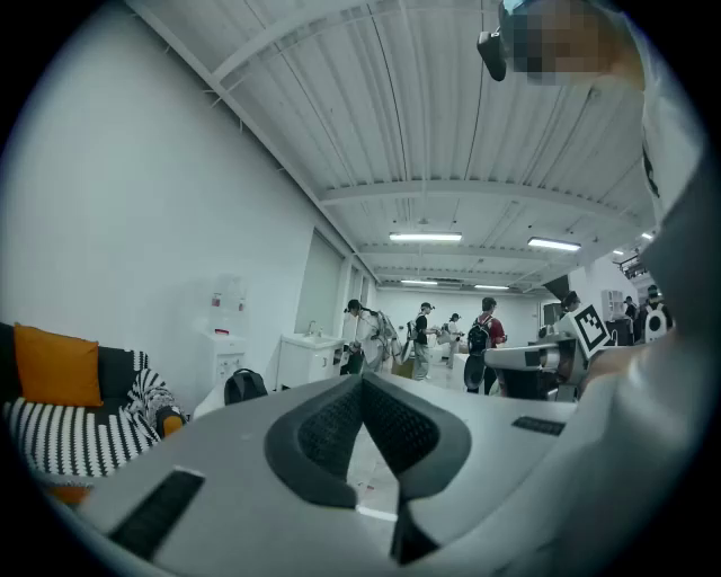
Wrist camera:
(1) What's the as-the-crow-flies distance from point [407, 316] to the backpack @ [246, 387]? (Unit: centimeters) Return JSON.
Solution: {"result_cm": 482}
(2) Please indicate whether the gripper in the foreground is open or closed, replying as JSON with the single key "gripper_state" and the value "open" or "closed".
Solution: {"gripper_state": "closed"}
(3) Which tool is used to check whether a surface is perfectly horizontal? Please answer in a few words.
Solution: A spirit level.
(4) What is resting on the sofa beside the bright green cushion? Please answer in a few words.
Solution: The cushion is orange, not green; a black-and-white striped textile is beside it.
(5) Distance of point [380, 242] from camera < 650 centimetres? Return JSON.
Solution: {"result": true}
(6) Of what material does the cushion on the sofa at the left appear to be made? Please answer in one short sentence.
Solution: The cushion appears to be made of fabric.
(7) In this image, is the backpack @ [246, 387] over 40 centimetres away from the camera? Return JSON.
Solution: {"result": true}
